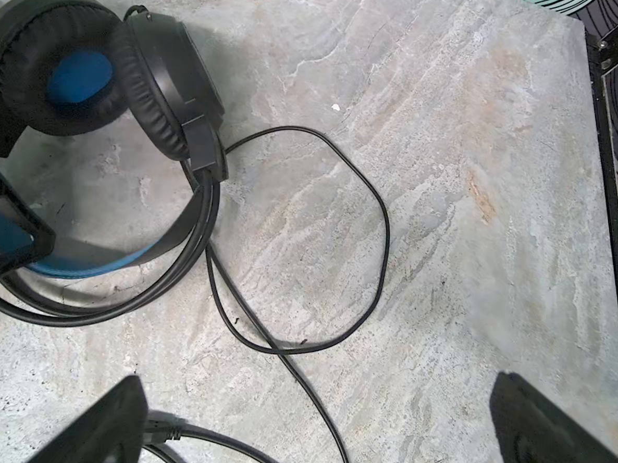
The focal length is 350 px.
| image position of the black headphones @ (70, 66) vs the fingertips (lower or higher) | higher |
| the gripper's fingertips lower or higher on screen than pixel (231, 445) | higher |
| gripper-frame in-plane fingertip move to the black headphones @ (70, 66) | left 165 millimeters, then up 52 millimeters |
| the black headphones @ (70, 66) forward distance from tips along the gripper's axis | 189 millimeters |
